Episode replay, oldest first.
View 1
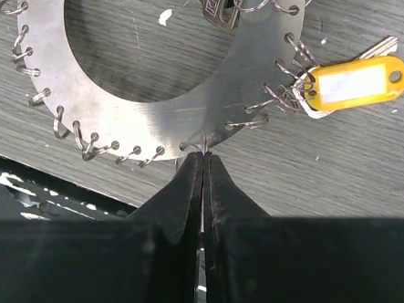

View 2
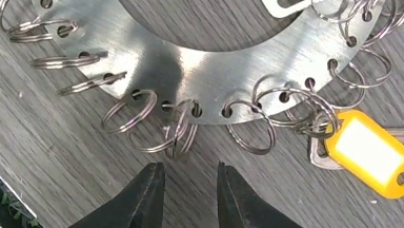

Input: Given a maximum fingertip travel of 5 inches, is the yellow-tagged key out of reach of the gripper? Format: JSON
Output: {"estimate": false}
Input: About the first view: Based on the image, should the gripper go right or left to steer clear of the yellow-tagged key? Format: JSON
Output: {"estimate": "left"}
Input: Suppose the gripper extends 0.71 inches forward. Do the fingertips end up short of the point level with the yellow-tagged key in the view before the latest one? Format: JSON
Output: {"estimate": true}
